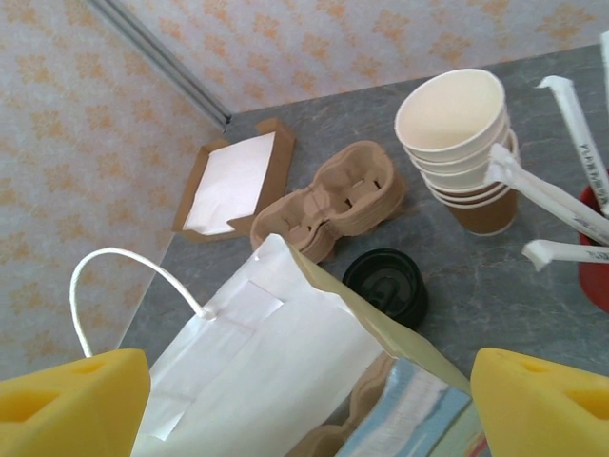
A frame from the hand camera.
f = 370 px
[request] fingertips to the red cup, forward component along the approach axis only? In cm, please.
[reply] 18.2
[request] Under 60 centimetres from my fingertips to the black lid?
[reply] Yes.
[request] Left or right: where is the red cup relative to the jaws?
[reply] right
